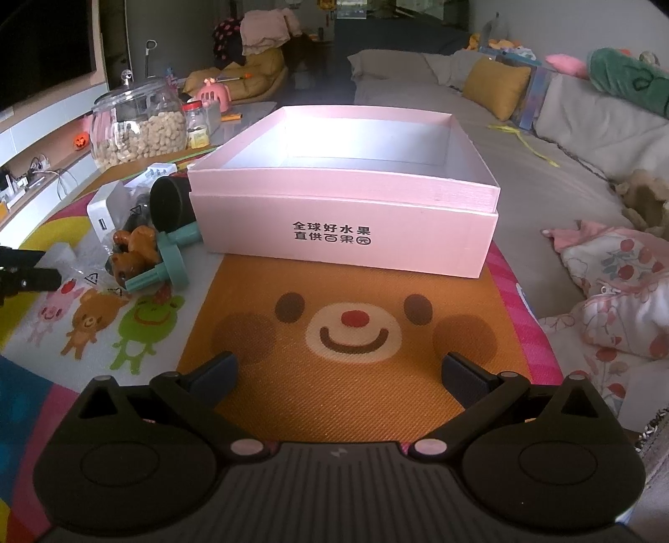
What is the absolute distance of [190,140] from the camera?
2.452ft

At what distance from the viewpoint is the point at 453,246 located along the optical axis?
18.2cm

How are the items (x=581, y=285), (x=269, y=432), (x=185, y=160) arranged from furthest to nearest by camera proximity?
(x=185, y=160), (x=581, y=285), (x=269, y=432)

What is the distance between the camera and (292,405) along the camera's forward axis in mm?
136

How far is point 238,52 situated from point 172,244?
2.550 metres

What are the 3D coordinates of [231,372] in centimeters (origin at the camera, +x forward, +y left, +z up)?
(11.9, 4.4, -3.7)

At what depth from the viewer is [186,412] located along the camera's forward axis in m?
0.065

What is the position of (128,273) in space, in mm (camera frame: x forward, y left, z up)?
(174, 139, 5)

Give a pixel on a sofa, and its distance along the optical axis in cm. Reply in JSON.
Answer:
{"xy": [543, 175], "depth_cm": 52.5}

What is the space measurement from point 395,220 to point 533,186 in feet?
1.547

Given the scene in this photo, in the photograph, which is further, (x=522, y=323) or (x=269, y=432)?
(x=522, y=323)

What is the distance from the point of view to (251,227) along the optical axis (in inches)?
7.87

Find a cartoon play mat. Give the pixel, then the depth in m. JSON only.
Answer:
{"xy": [335, 376], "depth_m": 0.148}

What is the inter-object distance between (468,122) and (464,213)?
90.8 cm

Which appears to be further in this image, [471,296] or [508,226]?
[508,226]

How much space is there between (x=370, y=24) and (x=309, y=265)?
2184 millimetres

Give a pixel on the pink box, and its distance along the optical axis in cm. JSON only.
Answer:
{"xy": [342, 217], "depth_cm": 18.3}

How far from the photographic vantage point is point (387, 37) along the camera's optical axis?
160.1cm

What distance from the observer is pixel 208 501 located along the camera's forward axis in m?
0.038

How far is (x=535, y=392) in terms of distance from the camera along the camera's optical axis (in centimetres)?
7.6
